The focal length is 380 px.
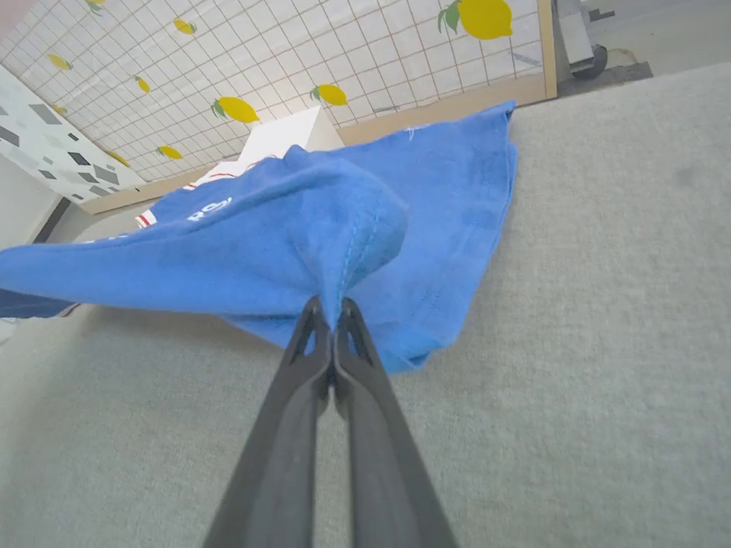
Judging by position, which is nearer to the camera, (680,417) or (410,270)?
(680,417)

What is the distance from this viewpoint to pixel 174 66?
33.21 inches

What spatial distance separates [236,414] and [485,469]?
0.158 metres

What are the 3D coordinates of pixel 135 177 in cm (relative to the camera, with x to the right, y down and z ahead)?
(-83.2, -35.3, 127.1)

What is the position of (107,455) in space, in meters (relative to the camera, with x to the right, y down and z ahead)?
(-0.209, 0.149, 0.280)

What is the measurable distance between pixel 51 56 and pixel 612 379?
4.248 feet

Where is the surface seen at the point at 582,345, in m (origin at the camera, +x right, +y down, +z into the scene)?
(0.103, 0.034, 0.192)

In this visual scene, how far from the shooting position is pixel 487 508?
0.172 m

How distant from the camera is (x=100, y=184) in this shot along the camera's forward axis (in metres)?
1.359

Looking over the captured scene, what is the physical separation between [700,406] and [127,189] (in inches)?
64.51

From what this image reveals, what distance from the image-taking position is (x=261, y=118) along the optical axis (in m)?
0.945

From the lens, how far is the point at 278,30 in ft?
2.424

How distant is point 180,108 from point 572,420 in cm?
110.6

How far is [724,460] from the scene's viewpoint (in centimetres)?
15.1

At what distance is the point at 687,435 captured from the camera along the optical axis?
0.160 m

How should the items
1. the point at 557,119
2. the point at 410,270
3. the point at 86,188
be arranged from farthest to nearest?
the point at 86,188 → the point at 557,119 → the point at 410,270

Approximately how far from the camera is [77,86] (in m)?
0.930

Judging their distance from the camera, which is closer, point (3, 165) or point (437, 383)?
point (437, 383)

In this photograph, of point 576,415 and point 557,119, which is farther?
point 557,119

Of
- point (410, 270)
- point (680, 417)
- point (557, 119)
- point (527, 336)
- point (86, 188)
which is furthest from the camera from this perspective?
point (86, 188)

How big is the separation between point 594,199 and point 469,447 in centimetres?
15.9

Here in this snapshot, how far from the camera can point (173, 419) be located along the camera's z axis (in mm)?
269

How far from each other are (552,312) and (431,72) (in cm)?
71.2
